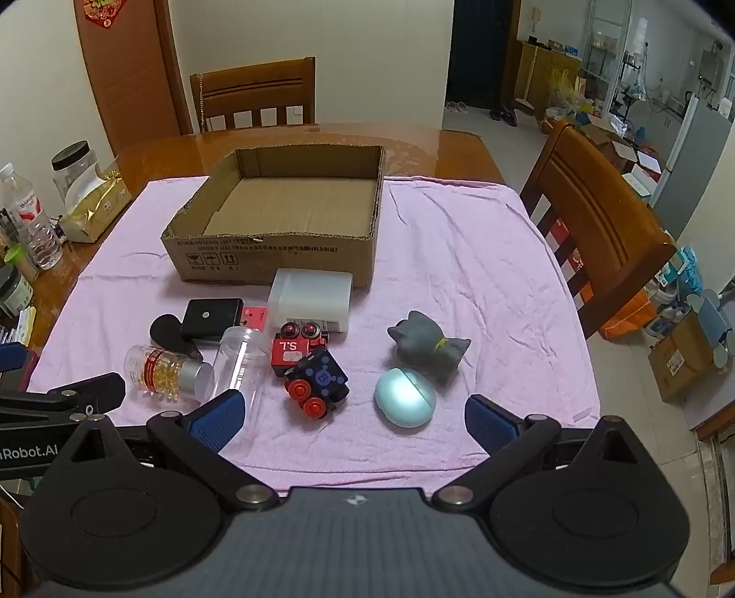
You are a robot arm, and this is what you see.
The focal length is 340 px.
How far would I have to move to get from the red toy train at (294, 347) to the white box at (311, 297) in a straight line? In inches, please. 2 inches
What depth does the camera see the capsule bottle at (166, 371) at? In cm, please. 29 centimeters
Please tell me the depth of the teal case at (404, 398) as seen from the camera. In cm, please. 30 centimeters
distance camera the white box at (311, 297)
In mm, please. 343 millimeters
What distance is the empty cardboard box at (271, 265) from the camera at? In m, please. 0.38 meters
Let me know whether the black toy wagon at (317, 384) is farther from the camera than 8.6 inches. Yes
